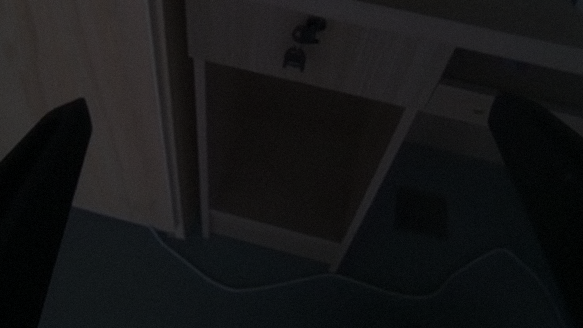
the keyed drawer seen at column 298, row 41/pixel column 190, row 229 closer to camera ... the keyed drawer seen at column 298, row 41
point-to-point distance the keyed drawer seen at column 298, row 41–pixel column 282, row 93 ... 21.8 inches
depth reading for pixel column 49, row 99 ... 27.0 inches
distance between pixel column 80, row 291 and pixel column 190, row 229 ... 9.3 inches
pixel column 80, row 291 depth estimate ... 37.6 inches
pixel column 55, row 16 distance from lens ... 21.9 inches
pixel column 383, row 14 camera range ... 19.3 inches
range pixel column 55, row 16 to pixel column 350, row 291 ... 29.0 inches
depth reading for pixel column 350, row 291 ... 40.7 inches
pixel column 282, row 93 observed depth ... 42.4 inches
